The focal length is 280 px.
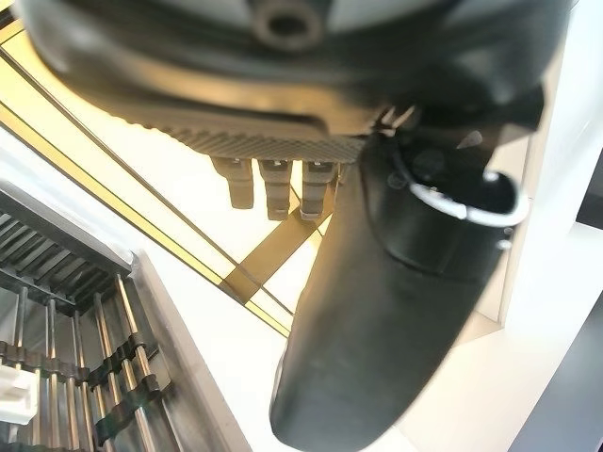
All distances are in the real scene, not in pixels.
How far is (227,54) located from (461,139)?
1.95 inches

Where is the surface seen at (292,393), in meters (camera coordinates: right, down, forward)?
(-0.007, 0.048, 0.091)

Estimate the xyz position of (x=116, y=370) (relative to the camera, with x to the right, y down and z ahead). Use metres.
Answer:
(-0.186, 0.123, 0.270)

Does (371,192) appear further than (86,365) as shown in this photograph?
No

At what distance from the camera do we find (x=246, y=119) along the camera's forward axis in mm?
63

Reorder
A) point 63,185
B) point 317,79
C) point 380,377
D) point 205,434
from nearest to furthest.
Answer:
point 317,79 → point 380,377 → point 205,434 → point 63,185

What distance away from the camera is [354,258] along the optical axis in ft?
0.211

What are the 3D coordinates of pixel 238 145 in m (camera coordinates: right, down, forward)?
(-0.020, -0.024, 0.073)

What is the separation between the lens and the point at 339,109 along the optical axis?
0.197ft

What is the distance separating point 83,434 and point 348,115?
1.035 ft

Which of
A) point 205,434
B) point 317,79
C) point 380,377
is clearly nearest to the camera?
point 317,79

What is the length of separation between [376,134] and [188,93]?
0.040 metres

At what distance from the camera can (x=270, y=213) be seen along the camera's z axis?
14.6 centimetres

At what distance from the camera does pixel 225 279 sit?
29.87 inches

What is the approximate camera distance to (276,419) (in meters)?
0.099

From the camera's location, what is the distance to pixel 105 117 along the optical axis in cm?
47.6

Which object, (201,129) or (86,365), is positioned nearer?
(201,129)

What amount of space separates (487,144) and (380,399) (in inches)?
2.73

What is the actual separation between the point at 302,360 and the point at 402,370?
0.090 feet

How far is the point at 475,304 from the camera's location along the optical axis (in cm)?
6.3

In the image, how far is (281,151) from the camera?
0.075m

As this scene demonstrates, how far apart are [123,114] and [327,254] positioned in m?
0.054

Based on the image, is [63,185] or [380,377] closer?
[380,377]
